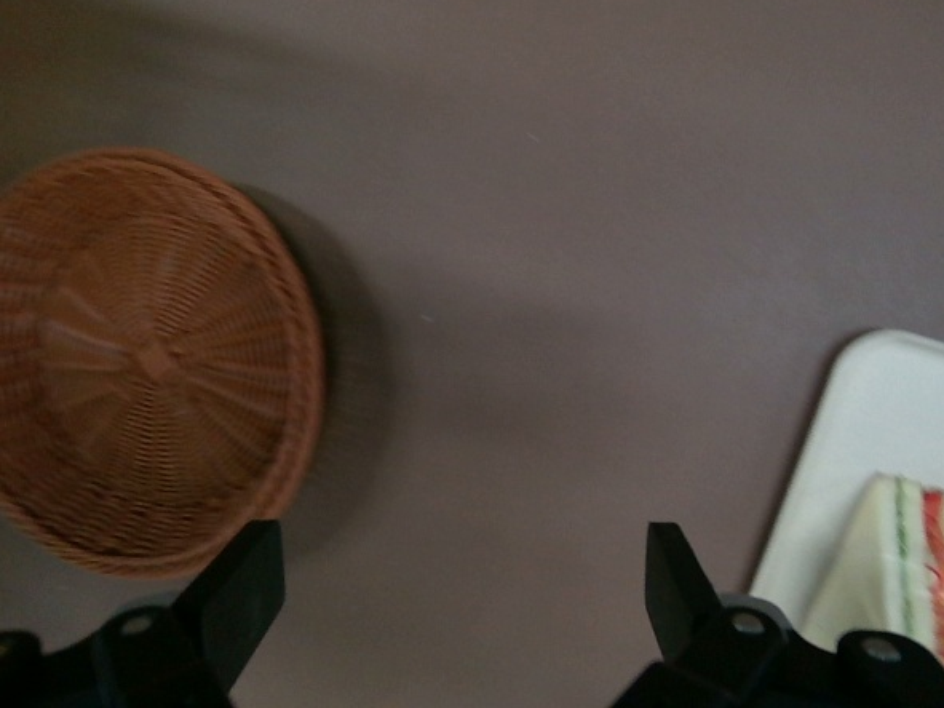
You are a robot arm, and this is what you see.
- Give me the side offset to the basket at 144,357, measured from the fingertips.
- 259 mm left
- Compute the x-y correction (gripper frame, no approach) needed to point the gripper at the sandwich at 903,572.
- 247 mm right, 125 mm down
- Is the tray at 911,421 within a radius of 500 mm around the gripper fingertips?
- yes
- 460 mm forward along the gripper axis — would that still leave it short of the basket at 144,357?
- no
